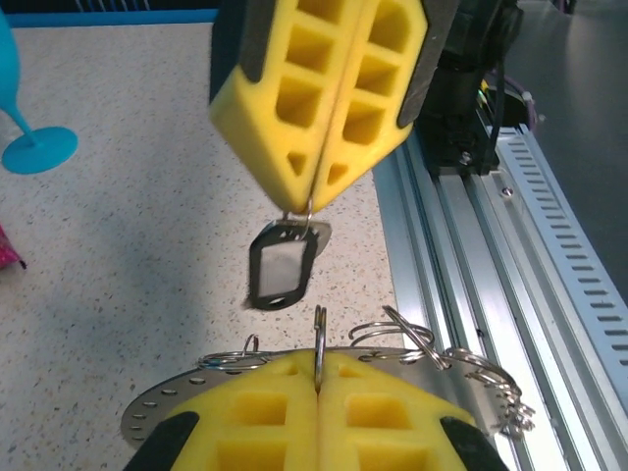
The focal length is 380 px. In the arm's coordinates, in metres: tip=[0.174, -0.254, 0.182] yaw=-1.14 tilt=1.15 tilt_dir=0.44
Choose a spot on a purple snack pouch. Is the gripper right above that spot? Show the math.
Purple snack pouch: pixel (10, 255)
Spot straight below the gripper: below the image
Gap right in the image ≈ -0.242 m
Gap up in the image ≈ 0.135 m
Image right, in the arm's axes = (cos(yaw), sin(yaw)) = (cos(-1.14), sin(-1.14)) = (0.418, -0.909)
Image up, in the arm's axes = (-sin(yaw), cos(yaw)) = (0.909, 0.418)
Move = gap right × image right + gap up × image up = -0.242 × (0.418, -0.909) + 0.135 × (0.909, 0.418) = (0.022, 0.276) m
New position = tip + move = (0.174, -0.254) + (0.022, 0.276) = (0.196, 0.022) m
Distance to move = √(0.022² + 0.276²) = 0.277 m
Lined up (within 0.02 m)? 0.277 ≥ 0.02, so no
